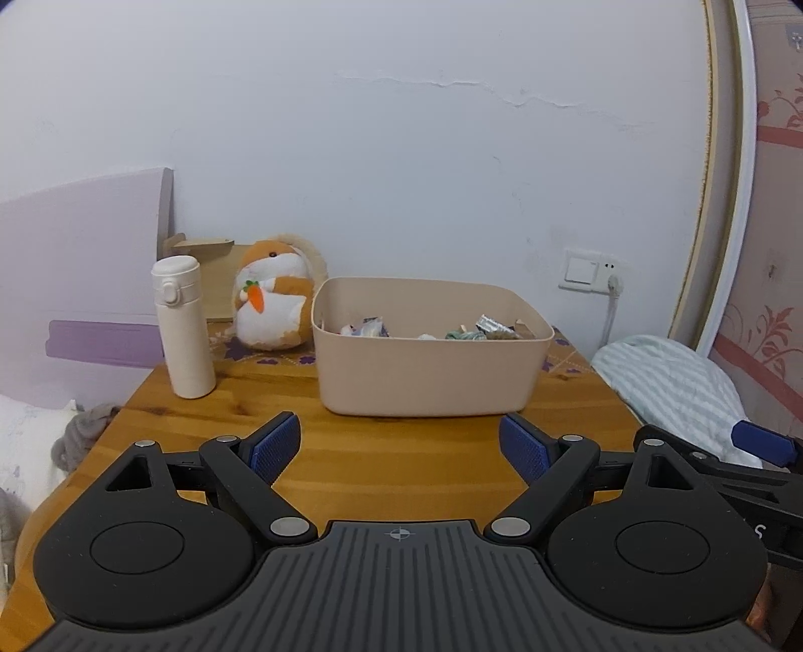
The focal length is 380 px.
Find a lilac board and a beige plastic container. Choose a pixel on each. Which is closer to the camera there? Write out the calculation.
Lilac board: pixel (86, 236), depth ≈ 54.3 cm
Beige plastic container: pixel (432, 371), depth ≈ 41.3 cm
Depths: 41.3 < 54.3
Closer: beige plastic container
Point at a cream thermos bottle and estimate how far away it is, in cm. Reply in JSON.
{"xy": [182, 326], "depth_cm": 39.5}
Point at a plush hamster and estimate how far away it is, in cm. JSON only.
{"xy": [274, 299], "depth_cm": 52.0}
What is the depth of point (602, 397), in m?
0.529
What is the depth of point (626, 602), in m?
0.036
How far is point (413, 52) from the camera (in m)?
0.531
